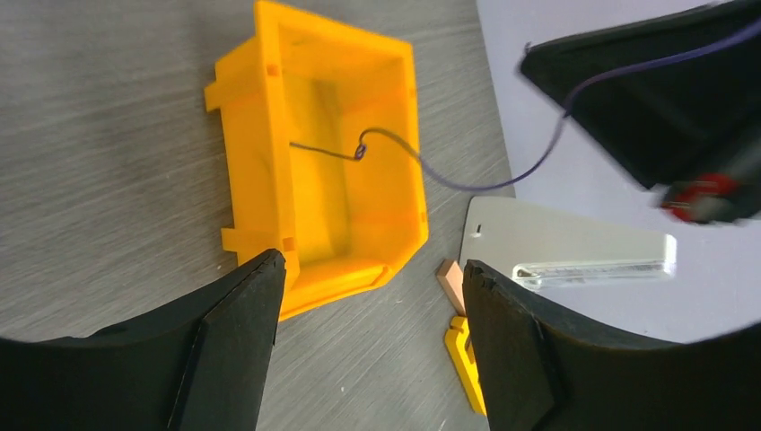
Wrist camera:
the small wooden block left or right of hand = right
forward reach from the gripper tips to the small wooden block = 0.141 meters
